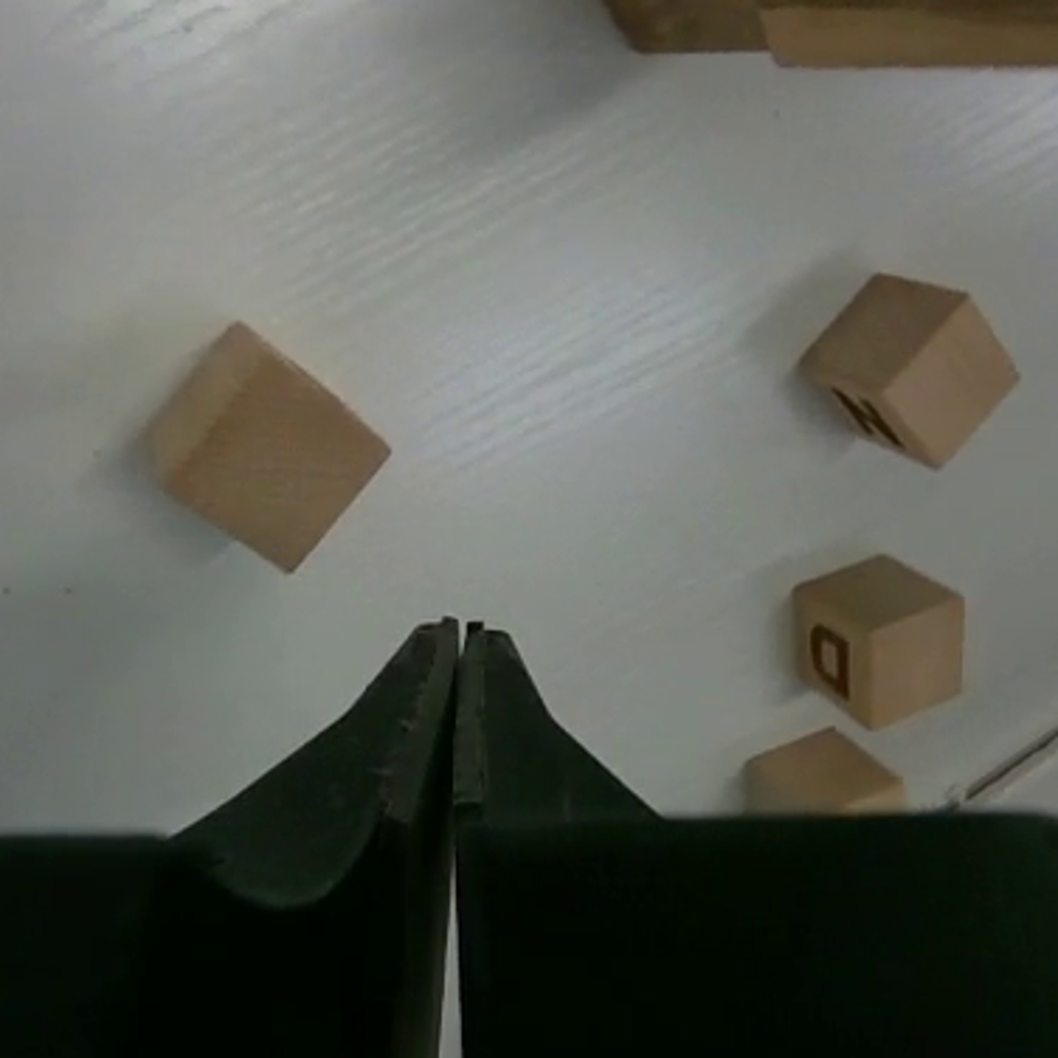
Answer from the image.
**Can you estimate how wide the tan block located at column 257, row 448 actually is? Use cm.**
4

